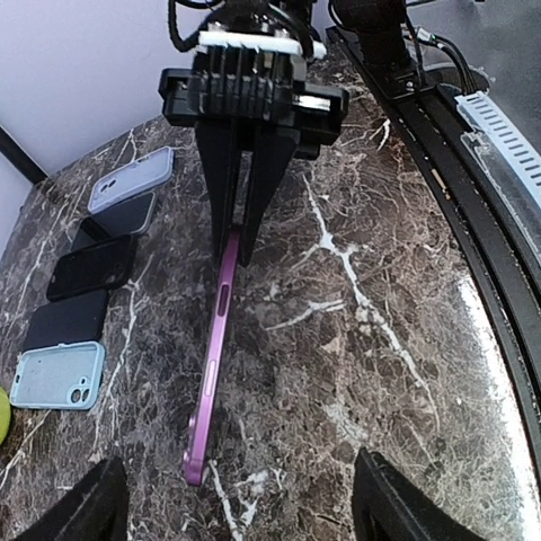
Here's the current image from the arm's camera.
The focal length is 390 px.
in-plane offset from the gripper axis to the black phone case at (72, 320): 7.8 in to the left, 5.7 in down
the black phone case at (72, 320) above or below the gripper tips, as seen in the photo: above
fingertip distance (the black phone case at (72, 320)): 15.7 in
